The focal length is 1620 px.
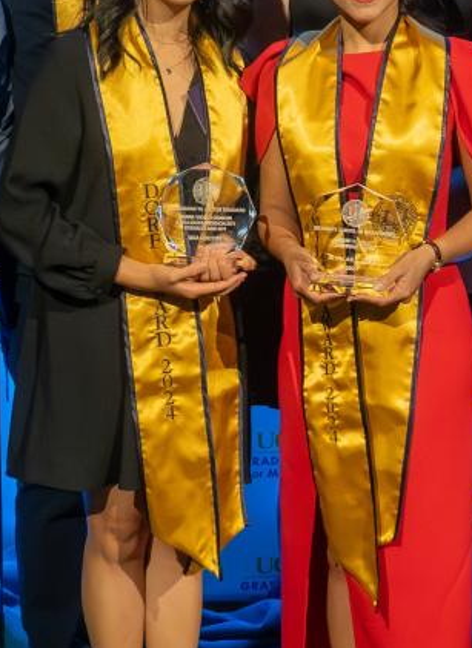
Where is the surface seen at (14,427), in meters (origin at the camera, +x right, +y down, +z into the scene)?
(-0.38, 0.18, 2.78)

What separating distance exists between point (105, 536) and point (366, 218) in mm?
716

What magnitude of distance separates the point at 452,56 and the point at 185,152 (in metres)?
0.47

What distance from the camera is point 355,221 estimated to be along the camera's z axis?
102 inches

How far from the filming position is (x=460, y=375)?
2.71 meters

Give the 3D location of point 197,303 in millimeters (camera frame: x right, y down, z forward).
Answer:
(-65, -35, 2736)

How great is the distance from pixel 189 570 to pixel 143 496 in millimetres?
162

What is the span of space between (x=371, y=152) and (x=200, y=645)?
156 cm

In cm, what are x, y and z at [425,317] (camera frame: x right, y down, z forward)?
(31, -1, 268)

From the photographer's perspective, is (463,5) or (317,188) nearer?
(317,188)

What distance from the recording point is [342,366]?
106 inches

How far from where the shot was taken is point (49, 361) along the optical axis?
2723mm

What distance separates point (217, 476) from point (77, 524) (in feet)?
1.85

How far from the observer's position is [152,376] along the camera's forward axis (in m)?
2.73

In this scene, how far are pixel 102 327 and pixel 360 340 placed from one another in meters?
0.43

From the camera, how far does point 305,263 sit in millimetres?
2630

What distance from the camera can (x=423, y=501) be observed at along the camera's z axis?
8.89ft

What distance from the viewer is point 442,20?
10.3ft

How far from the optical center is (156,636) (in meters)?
2.82

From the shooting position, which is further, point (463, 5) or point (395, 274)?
point (463, 5)

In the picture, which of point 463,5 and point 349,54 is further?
point 463,5
